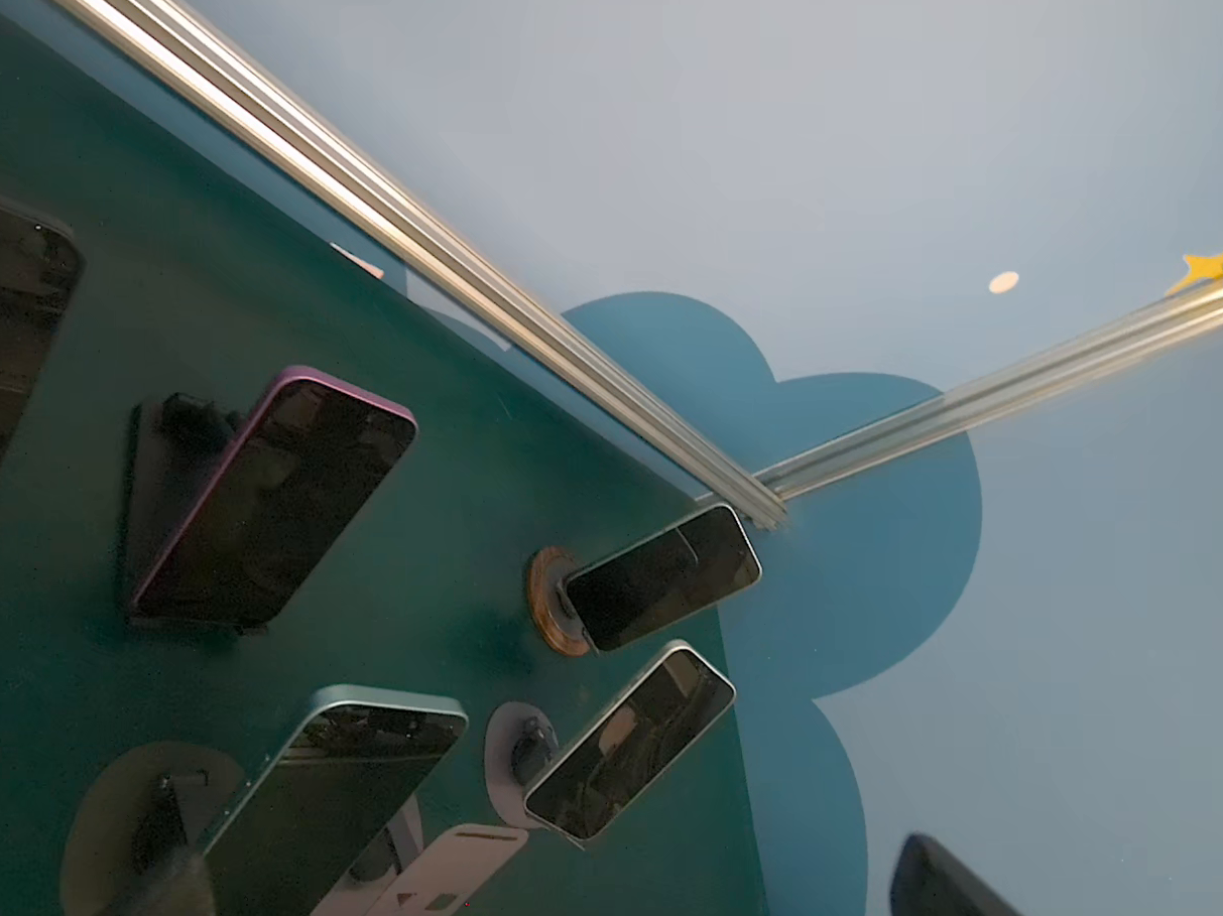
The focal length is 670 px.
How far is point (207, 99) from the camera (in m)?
0.389
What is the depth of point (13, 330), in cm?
22.2
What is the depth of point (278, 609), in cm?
35.3
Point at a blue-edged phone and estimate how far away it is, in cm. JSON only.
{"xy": [368, 741], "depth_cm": 23.6}
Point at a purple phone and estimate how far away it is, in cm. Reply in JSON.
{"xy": [321, 438], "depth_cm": 28.7}
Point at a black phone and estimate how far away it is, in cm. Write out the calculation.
Position in the image: (691, 564)
Edge pixels: (578, 620), (747, 538)
Size in pixels = √((747 − 578)² + (620 − 538)²) = 188 px
Physical size ≈ 14.3 cm
Depth = focal length × physical size ÷ size in pixels = 670 × 14.3 ÷ 188 = 51.0 cm
